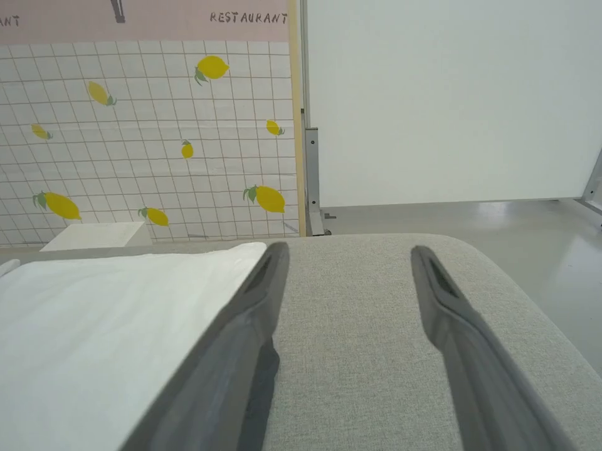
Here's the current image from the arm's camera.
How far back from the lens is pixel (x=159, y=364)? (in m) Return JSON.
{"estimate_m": 0.274}
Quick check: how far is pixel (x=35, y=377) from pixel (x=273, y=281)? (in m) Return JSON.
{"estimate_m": 0.298}
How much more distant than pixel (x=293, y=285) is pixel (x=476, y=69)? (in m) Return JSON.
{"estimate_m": 0.538}
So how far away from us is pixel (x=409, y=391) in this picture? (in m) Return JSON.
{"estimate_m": 0.242}
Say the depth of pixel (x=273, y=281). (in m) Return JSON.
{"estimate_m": 0.092}
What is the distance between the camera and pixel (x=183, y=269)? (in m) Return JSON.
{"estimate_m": 0.390}
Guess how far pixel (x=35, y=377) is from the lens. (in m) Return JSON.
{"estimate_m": 0.271}
